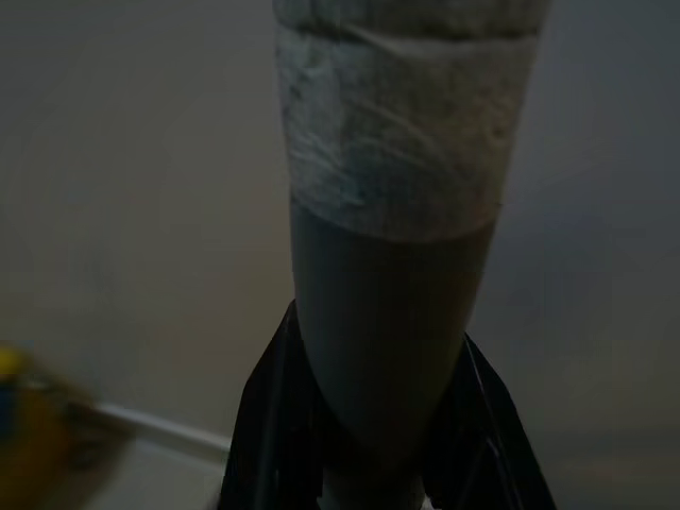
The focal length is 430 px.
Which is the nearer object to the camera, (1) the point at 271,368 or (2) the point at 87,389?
(1) the point at 271,368

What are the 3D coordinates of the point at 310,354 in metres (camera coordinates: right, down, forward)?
(-0.005, 0.016, 0.067)

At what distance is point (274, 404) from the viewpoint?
0.207 ft

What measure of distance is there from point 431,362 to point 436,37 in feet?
0.15

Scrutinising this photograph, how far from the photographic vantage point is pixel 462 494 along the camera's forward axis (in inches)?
2.66

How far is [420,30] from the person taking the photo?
0.06 metres

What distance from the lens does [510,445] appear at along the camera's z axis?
0.210ft

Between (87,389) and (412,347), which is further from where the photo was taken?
(87,389)

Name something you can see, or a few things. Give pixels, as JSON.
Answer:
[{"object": "taped handle", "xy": [394, 307]}]

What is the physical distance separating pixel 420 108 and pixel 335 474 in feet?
0.20

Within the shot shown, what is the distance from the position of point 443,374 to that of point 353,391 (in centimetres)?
1.5

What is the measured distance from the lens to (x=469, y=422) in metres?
0.07

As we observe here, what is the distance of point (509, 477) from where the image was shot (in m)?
0.06

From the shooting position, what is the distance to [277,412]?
2.44 inches

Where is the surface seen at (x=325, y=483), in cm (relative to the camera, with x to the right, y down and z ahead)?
(-0.3, 4.1, 7.6)

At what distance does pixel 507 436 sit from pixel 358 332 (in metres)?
0.03

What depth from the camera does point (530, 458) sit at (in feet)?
0.21
